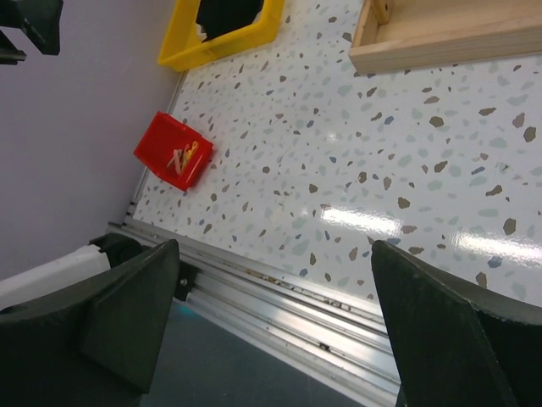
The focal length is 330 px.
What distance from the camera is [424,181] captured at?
1.510 ft

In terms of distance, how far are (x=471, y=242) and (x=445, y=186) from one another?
0.265 ft

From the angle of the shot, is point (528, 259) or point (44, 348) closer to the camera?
point (44, 348)

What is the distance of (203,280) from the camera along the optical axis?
25.17 inches

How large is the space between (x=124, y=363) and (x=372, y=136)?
0.498m

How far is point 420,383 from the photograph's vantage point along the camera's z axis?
97mm

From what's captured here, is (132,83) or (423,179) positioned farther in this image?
(132,83)

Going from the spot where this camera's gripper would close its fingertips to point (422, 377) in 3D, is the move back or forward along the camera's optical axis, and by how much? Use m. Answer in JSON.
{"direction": "back", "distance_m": 0.053}

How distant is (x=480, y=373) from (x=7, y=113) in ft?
2.966

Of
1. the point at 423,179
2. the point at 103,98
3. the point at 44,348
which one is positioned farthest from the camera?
the point at 103,98

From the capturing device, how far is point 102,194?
2.855ft

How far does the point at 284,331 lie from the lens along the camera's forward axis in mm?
511

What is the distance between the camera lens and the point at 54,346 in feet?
0.216

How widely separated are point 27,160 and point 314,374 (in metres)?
0.745

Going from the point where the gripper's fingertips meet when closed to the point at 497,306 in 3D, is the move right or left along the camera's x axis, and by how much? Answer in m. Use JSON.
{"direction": "right", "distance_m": 0.055}

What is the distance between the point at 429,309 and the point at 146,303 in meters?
0.089

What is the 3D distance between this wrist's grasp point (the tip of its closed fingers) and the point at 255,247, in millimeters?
450

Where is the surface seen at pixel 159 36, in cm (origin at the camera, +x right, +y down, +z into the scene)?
(-32.9, -47.8, 92.0)

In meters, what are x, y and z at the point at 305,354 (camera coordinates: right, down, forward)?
(0.040, 0.211, 0.480)

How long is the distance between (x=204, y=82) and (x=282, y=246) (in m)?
0.515

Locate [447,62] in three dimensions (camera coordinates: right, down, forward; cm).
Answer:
(24.9, -21.5, 48.4)

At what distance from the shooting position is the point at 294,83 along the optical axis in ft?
2.169

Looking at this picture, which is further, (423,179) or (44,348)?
(423,179)

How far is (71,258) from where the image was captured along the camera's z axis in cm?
54.8

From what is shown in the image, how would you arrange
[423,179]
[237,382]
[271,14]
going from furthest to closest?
1. [271,14]
2. [237,382]
3. [423,179]

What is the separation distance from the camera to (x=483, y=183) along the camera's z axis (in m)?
0.418

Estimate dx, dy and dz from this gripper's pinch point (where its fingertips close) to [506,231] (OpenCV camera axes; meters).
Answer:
(0.272, 0.008, 0.240)
